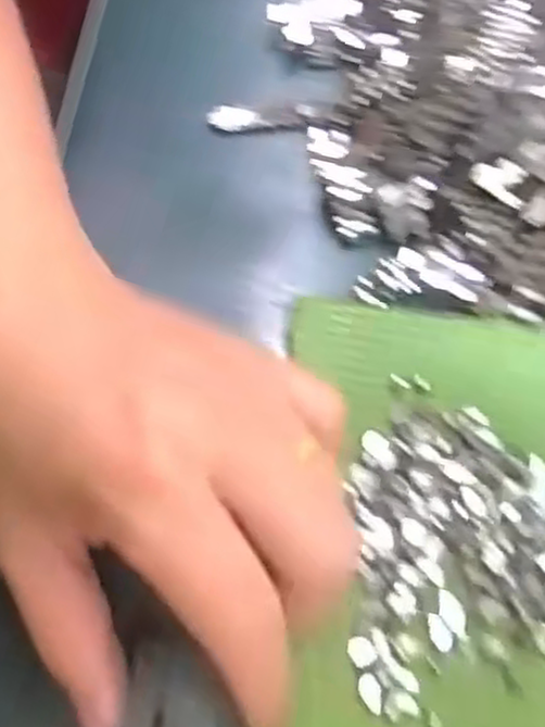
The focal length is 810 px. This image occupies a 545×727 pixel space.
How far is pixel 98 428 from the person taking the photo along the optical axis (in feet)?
0.597

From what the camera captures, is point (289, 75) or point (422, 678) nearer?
point (422, 678)

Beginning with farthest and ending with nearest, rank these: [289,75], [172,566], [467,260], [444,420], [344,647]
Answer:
[289,75] > [467,260] > [444,420] > [344,647] > [172,566]

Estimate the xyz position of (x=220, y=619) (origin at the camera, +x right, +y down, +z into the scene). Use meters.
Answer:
(-0.012, 0.053, 0.189)

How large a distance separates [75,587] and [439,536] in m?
0.110

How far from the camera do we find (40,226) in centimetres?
23.6

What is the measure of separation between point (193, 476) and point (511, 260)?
0.170 metres

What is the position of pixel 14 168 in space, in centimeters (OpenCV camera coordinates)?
(-8.2, -6.2, 24.5)

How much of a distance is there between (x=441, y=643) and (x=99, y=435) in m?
0.124

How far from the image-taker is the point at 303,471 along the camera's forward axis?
0.652 ft

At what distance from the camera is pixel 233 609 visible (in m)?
0.187

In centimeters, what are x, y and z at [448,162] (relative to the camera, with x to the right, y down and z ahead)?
(6.5, -7.6, 30.4)

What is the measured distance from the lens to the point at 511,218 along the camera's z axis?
11.88 inches

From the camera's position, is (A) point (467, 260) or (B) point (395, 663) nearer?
(B) point (395, 663)

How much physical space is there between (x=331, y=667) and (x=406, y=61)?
0.722 feet

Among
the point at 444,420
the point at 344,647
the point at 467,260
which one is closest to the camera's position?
the point at 344,647

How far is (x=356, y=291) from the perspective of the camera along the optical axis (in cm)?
30.3

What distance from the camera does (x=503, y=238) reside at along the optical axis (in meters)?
0.303

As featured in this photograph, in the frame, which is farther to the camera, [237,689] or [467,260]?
[467,260]

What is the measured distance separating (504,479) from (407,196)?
0.105 metres

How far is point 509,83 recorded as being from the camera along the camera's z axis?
302 mm

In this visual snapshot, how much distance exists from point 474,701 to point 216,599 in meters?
0.098

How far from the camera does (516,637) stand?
256 millimetres
